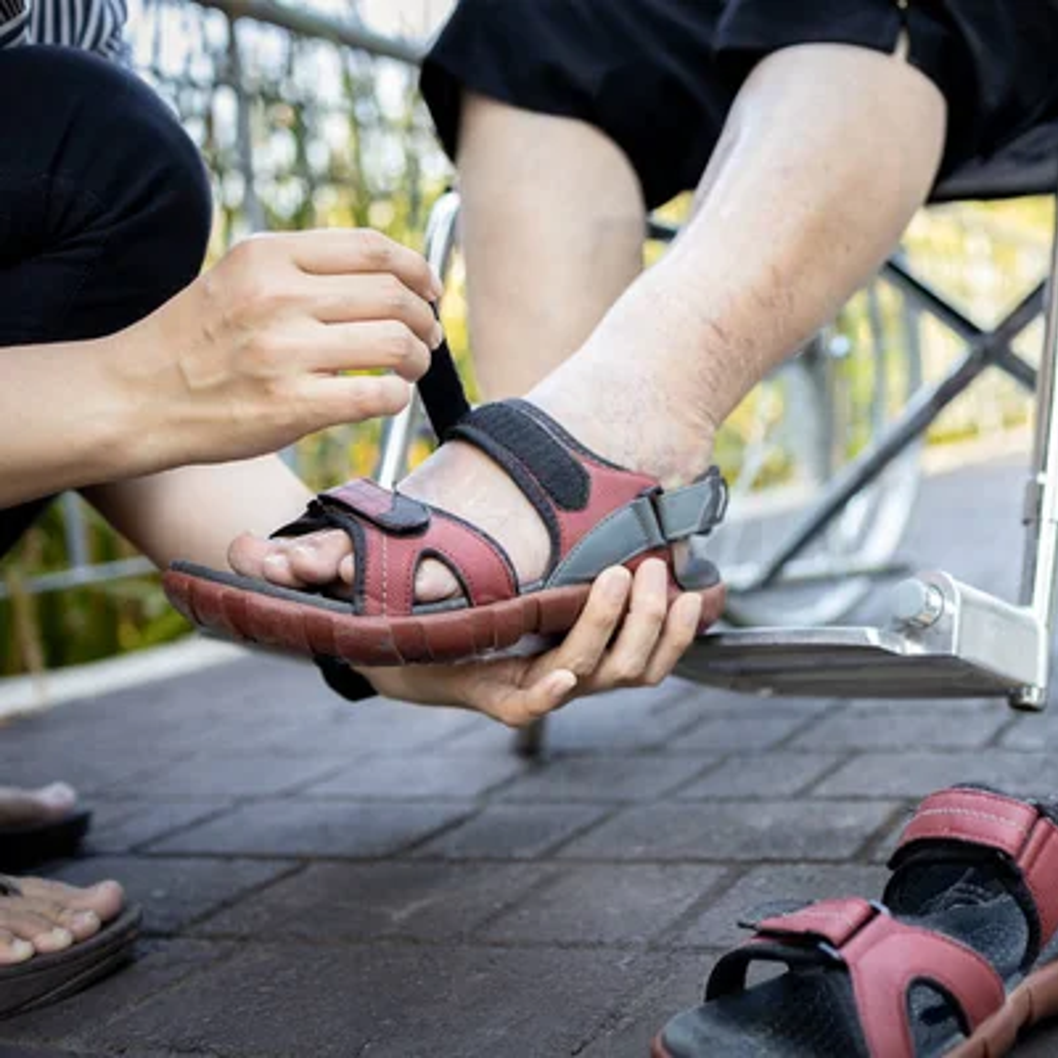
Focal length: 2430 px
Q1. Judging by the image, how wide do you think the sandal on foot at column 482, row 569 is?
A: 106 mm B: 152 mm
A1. A

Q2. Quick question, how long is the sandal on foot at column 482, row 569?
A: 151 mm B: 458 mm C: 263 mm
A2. C

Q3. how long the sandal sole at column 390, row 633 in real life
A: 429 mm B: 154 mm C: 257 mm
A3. C

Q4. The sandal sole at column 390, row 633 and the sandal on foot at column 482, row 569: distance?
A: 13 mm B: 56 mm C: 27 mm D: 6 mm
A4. B

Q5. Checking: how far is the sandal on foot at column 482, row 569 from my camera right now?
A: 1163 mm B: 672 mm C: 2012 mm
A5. A

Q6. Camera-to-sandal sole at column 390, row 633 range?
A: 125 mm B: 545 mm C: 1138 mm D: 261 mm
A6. C

